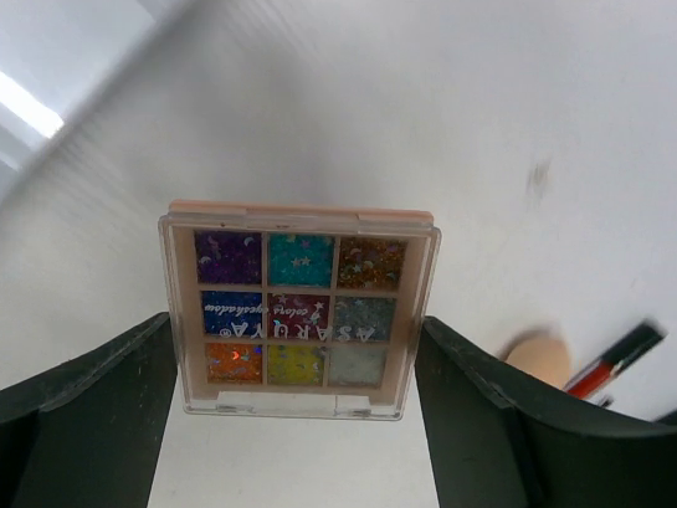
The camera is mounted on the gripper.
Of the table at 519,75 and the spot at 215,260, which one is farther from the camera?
The table at 519,75 is further.
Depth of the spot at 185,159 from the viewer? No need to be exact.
That's 0.19m.
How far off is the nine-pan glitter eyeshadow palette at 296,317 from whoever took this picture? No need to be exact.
About 0.13m from the camera.
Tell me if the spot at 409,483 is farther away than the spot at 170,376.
yes
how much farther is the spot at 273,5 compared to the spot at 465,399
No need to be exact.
Around 0.08m deeper.
